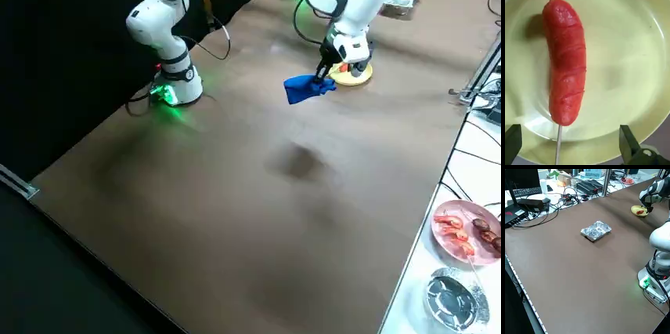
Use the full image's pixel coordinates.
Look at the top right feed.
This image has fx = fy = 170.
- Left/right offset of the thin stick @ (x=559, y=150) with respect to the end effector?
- 1.2 cm left
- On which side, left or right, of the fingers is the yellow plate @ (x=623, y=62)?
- Right
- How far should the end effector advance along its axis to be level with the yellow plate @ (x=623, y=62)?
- About 1.3 cm
